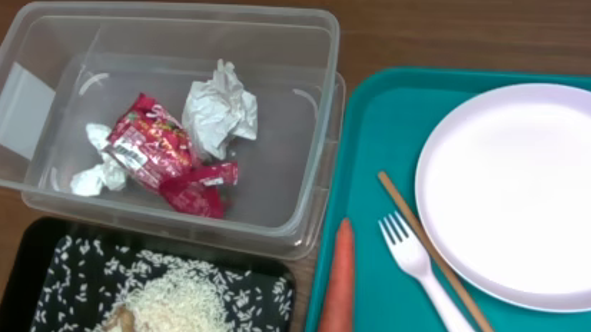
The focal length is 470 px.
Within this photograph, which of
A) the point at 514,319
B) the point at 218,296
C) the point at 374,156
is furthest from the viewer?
the point at 374,156

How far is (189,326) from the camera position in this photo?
1.291 feet

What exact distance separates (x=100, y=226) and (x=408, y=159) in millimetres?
302

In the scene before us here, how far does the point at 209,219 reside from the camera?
0.328 m

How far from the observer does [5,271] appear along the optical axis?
1.457 ft

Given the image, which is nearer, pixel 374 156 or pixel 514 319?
pixel 514 319

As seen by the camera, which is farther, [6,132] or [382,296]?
[6,132]

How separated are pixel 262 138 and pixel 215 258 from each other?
0.407 feet

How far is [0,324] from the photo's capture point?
0.387 m

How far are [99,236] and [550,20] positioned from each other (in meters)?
0.473

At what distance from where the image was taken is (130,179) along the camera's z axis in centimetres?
43.1

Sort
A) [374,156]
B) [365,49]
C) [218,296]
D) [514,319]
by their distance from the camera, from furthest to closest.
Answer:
[365,49], [374,156], [218,296], [514,319]

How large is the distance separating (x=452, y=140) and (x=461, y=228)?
0.249ft

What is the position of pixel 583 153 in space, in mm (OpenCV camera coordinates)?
(231, -9, 406)

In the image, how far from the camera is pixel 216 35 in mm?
420

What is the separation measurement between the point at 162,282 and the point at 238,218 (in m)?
0.093

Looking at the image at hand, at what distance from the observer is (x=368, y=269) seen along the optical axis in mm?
398

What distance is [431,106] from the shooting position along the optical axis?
0.445 m

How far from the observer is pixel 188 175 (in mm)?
399

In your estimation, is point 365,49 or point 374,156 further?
point 365,49

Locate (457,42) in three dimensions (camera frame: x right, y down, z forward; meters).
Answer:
(0.151, -0.116, 0.469)

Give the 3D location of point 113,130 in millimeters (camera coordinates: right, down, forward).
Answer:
(-165, -32, 407)

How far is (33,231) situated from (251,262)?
213 millimetres
